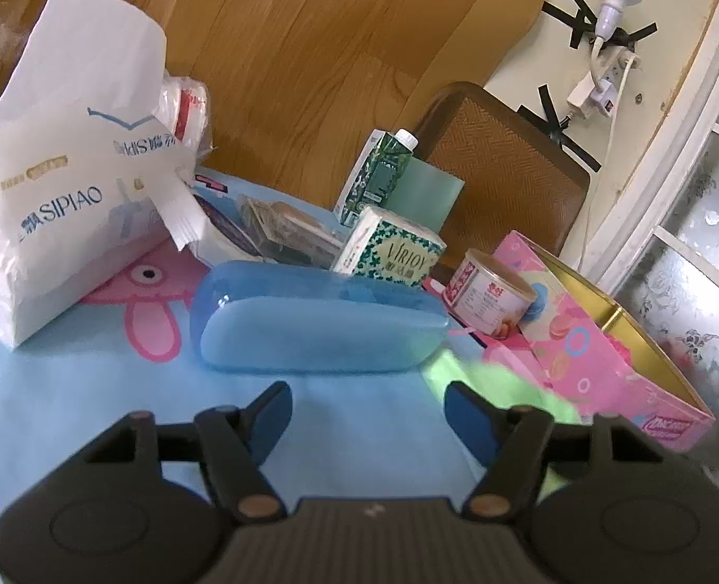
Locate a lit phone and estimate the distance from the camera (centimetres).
This photo doesn't show any lit phone.

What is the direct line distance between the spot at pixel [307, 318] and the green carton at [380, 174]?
30.9 cm

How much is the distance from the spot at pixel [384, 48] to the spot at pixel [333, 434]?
43.9 cm

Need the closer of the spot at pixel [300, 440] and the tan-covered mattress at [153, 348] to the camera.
I can't see the tan-covered mattress here.

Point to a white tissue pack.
[50, 232]

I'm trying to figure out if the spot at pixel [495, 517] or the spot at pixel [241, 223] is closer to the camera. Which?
the spot at pixel [495, 517]

